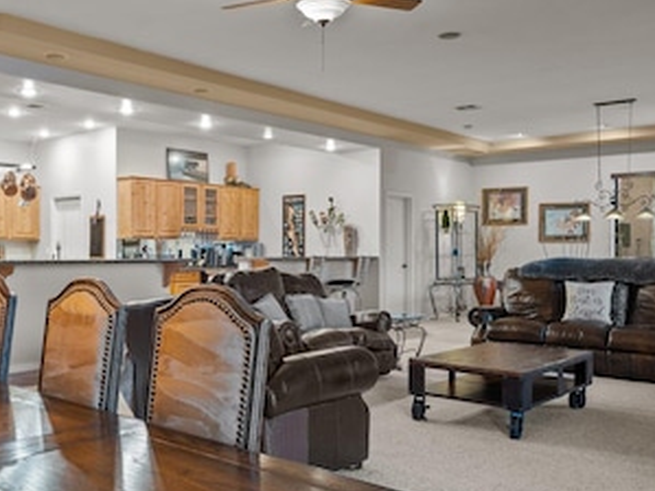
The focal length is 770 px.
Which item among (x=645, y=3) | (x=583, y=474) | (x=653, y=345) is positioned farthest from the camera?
(x=653, y=345)

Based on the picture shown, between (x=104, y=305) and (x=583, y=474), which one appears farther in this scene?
(x=583, y=474)

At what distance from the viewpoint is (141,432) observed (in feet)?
6.00

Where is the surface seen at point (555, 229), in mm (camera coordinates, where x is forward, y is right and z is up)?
(12139, 3355, 241)

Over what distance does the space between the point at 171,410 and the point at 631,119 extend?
944cm

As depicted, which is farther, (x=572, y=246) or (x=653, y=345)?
(x=572, y=246)

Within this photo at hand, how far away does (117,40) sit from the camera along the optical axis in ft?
19.0

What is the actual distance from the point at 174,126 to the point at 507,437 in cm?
533

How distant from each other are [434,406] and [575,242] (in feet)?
24.3

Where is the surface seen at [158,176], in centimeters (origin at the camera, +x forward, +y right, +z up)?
(945, -213, 87)

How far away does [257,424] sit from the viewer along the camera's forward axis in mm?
1878

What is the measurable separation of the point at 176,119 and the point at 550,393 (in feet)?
15.5

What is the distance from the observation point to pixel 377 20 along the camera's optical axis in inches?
221

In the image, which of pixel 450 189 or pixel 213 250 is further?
pixel 450 189

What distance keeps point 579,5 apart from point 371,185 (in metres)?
5.17

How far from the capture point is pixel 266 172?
1117cm

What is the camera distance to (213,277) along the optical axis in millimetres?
7968

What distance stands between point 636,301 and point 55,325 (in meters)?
5.93

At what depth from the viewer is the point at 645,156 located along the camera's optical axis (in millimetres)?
11523

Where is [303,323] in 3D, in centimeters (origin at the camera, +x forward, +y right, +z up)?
(586, -20, -59)

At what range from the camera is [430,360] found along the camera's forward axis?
5134 millimetres

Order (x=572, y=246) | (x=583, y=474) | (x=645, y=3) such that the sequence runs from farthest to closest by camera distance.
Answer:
(x=572, y=246) → (x=645, y=3) → (x=583, y=474)

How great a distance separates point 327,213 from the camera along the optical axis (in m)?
10.7
